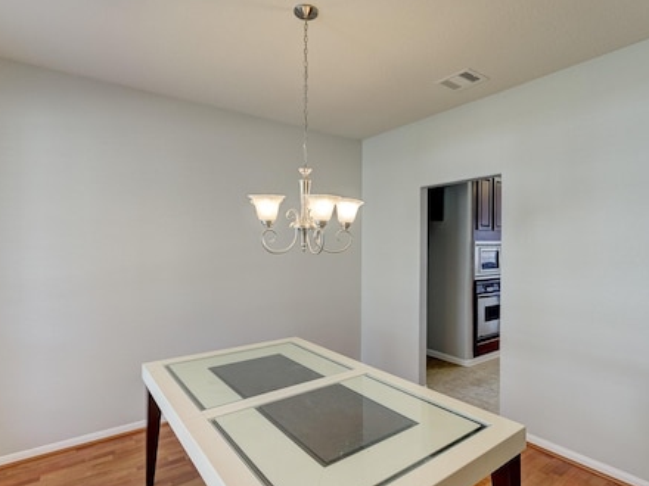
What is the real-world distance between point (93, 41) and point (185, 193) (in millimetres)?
1151

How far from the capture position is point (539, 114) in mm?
2524

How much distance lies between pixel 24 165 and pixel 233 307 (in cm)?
174

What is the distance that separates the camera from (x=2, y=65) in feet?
8.40

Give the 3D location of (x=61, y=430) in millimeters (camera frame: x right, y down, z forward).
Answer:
(-1776, 1287, 2678)

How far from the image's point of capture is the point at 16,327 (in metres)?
2.57

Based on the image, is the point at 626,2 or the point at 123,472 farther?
the point at 123,472

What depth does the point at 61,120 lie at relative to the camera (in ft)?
8.89

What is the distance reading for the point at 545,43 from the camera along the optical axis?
82.4 inches

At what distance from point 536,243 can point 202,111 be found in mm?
2836

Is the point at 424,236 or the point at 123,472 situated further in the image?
the point at 424,236

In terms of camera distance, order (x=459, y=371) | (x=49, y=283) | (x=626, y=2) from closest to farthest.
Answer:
(x=626, y=2), (x=49, y=283), (x=459, y=371)

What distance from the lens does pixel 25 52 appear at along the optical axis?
96.8 inches

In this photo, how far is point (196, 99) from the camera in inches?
123

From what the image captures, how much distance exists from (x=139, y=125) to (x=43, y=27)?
0.85 metres

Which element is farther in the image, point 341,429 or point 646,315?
point 646,315

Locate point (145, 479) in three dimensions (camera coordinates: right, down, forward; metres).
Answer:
(-1.06, 1.43, 2.31)

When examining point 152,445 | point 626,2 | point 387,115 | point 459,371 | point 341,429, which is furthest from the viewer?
point 459,371

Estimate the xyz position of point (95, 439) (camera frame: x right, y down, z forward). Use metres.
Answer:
(-1.62, 1.41, 2.78)

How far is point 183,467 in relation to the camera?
2413mm

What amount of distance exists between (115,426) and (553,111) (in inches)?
153

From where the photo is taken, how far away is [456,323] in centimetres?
435

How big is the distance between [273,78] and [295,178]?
1.17 meters
